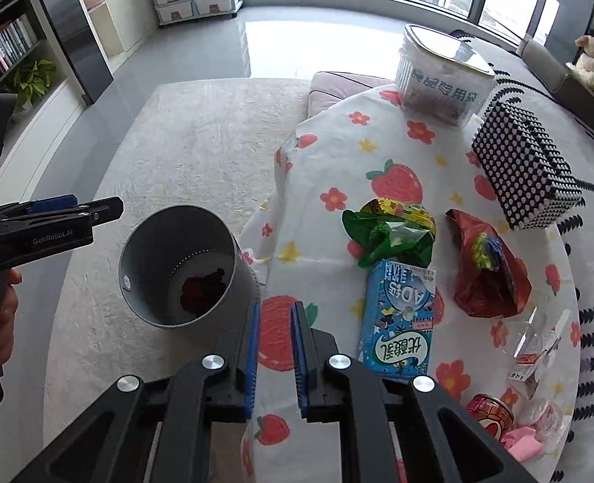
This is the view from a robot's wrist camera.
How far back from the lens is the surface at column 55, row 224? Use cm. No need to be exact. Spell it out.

Eleven centimetres

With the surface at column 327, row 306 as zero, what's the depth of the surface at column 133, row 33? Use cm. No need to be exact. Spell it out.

One hundred three centimetres

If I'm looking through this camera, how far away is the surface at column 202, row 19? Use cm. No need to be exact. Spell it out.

One hundred sixty centimetres

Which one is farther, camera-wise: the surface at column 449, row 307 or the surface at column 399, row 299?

The surface at column 449, row 307

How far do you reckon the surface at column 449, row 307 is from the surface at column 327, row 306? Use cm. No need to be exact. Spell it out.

Fifteen centimetres

